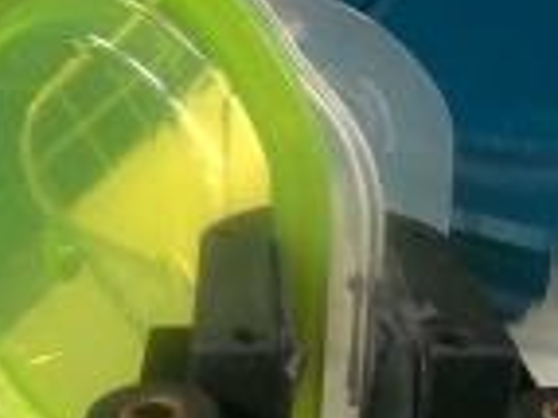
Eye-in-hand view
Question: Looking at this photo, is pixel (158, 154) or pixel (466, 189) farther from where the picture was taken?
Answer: Probably pixel (466, 189).

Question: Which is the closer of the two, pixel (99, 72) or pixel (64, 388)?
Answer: Pixel (99, 72), by the look of it.

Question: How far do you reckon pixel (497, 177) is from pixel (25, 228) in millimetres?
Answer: Roughly 101 millimeters in a straight line.

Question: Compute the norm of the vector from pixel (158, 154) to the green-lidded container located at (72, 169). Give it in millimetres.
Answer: 18 millimeters

